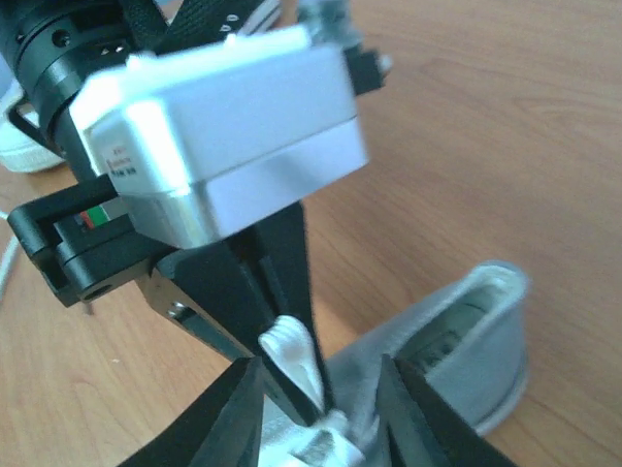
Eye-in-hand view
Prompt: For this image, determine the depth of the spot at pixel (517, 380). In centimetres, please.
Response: It's about 17.8 centimetres away.

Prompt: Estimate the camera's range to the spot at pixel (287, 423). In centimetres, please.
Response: Close to 15.3 centimetres.

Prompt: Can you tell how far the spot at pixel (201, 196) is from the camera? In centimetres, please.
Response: It's roughly 6.6 centimetres from the lens.

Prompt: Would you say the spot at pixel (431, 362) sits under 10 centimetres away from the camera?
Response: Nope

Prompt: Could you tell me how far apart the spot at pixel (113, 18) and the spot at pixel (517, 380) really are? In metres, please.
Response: They're about 0.217 metres apart.

